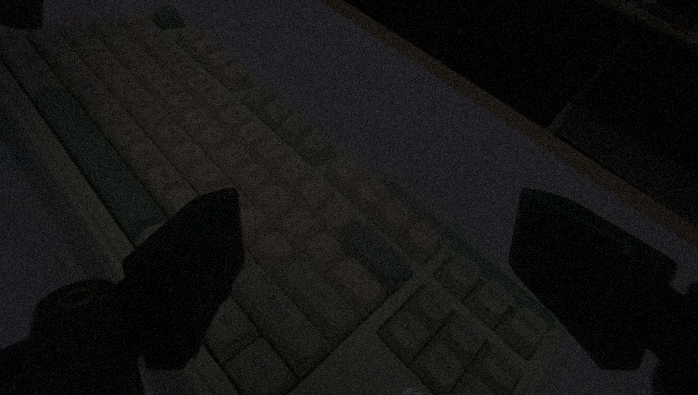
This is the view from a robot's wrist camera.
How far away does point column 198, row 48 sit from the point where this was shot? Approximately 25.9 centimetres
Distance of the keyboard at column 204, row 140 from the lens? Approximately 20.5 centimetres
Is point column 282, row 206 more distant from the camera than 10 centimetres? Yes
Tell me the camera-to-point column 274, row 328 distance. Approximately 14.3 centimetres
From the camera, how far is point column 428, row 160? Approximately 30.9 centimetres
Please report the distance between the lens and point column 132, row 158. Approximately 18.4 centimetres
